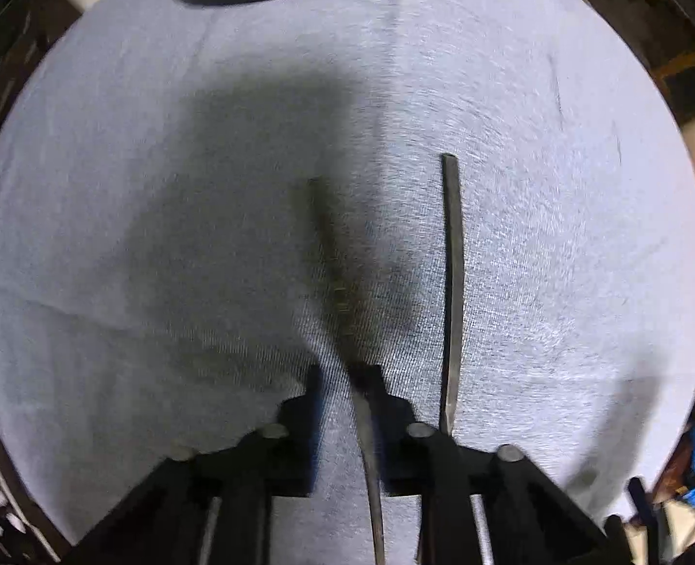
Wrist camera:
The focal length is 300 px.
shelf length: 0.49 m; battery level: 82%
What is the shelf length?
0.49 m
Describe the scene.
A black gripper reaches in from the bottom of the view over a grey cloth-covered surface. Two long, thin, stick-like objects extend up from near the gripper, and one of them looks blurry. Soft shadows fall across the cloth.
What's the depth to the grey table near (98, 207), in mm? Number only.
108
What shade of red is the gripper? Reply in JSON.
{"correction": "The gripper is not red", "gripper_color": "black"}
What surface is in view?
It is a surface covered with grey, slightly creased fabric.
